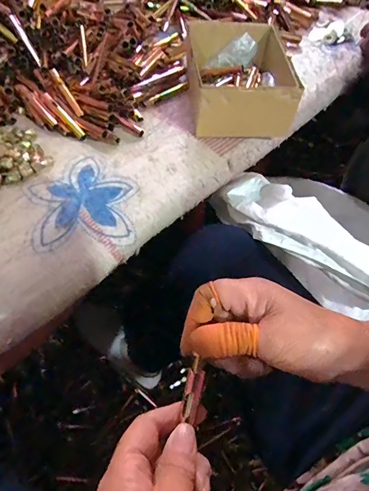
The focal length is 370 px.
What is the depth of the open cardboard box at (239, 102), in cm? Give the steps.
Edges: (245, 22), (245, 138)
True size ≈ 16.8 cm
Apparent size = 138 − 22 = 116 px
Distance = focal length × true size / apparent size = 370 × 16.8 / 116 = 53.6 cm
